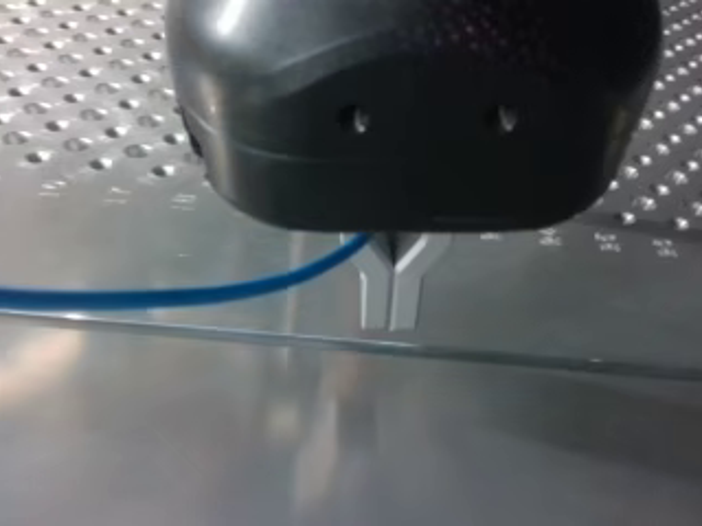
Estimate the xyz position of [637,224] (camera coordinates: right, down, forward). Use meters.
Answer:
(0.100, -0.013, 0.235)

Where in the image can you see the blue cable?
(86, 296)

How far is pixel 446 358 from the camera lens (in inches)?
6.94

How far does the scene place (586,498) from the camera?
0.493 feet

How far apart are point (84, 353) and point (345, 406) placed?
6.5 centimetres

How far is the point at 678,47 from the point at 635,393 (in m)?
0.263

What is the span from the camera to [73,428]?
0.146 meters

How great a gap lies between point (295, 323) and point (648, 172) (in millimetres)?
164

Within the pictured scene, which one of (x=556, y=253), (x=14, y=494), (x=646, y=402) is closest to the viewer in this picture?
(x=14, y=494)

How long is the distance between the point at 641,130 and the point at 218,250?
193mm

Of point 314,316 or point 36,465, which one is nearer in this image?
point 36,465

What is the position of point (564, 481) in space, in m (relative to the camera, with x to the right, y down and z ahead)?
(0.049, 0.050, 0.153)

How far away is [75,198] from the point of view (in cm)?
20.5

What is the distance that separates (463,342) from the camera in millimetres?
181

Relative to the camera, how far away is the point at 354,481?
0.477 feet

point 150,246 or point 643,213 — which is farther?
point 643,213

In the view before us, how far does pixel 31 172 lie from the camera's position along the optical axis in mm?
212

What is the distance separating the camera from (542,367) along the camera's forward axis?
7.04 inches
